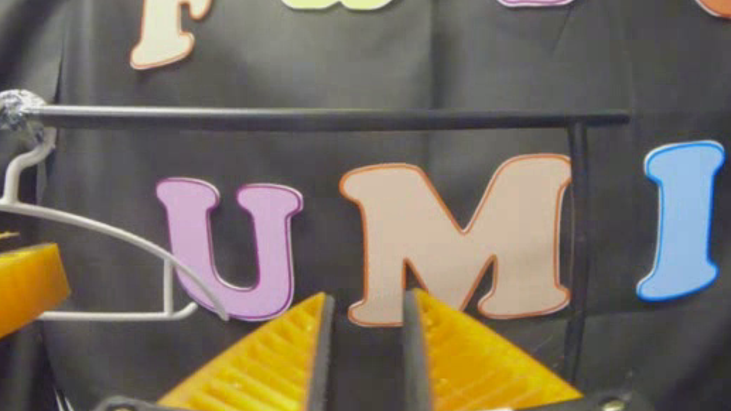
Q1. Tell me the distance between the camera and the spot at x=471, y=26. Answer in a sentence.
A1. It's about 68.5 cm away.

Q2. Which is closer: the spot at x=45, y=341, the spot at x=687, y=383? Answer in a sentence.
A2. The closer one is the spot at x=687, y=383.

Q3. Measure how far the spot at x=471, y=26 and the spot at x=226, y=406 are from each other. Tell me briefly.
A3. Looks like 74.0 cm.

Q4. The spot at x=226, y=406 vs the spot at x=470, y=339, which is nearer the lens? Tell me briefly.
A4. Should be the spot at x=226, y=406.

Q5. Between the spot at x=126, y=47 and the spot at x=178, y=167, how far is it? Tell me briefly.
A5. Best guess: 34.8 cm.

